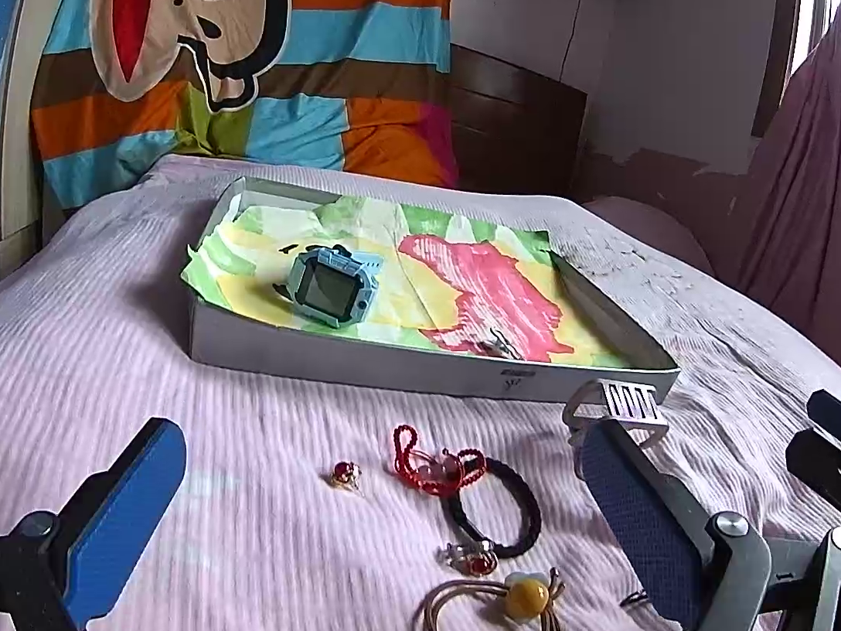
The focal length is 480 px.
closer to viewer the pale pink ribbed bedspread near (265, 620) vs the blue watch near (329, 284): The pale pink ribbed bedspread
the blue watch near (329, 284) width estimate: 6 cm
